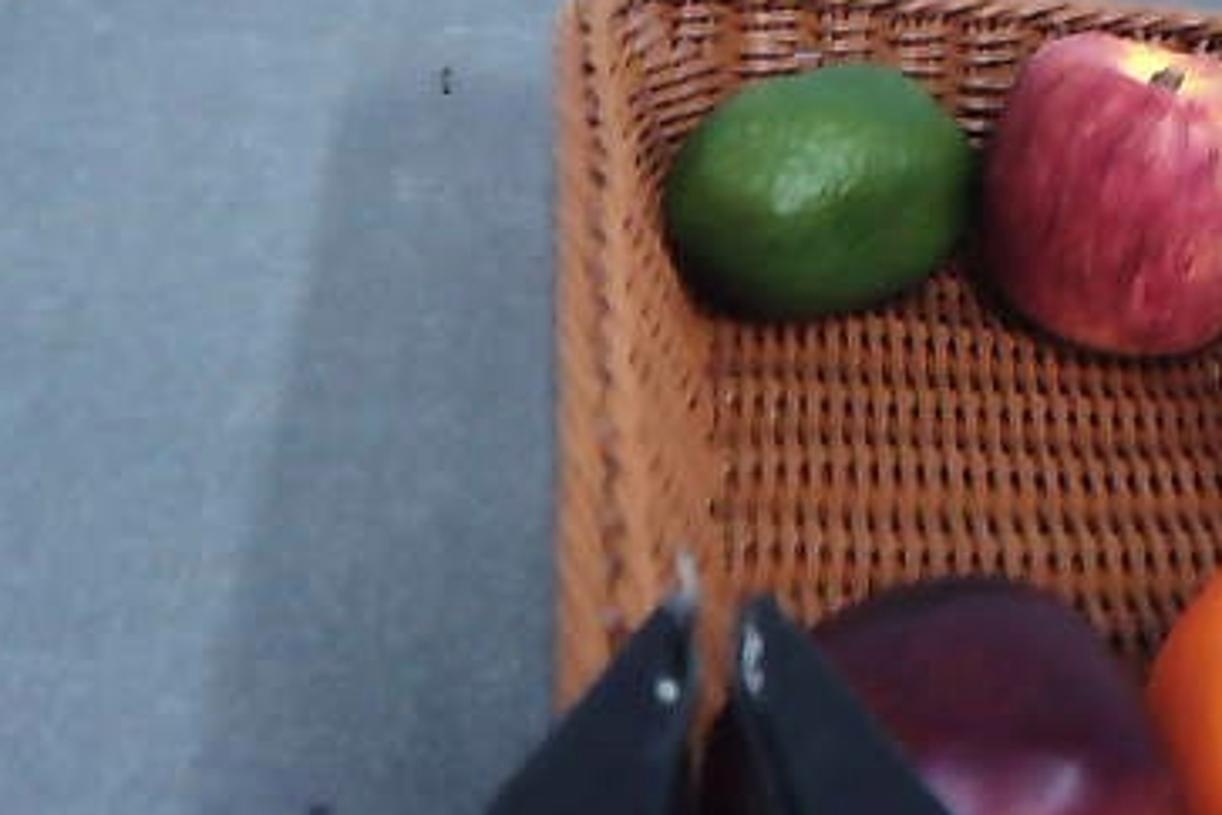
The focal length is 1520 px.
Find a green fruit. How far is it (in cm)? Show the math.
Location: (816, 197)
Edge pixels: (667, 225), (969, 160)
Size in pixels = sqrt((969 - 667)**2 + (225 - 160)**2) = 309 px
Physical size ~ 7.3 cm
Distance = focal length * physical size / size in pixels = 1520 * 7.3 / 309 = 35.9 cm
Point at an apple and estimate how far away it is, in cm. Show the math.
Location: (1139, 156)
Edge pixels: (1108, 347), (1167, 50)
Size in pixels = sqrt((1167 - 1108)**2 + (347 - 50)**2) = 303 px
Physical size ~ 7.1 cm
Distance = focal length * physical size / size in pixels = 1520 * 7.1 / 303 = 35.6 cm
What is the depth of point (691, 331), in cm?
34.8
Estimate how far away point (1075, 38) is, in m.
0.362
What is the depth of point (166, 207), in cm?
39.5
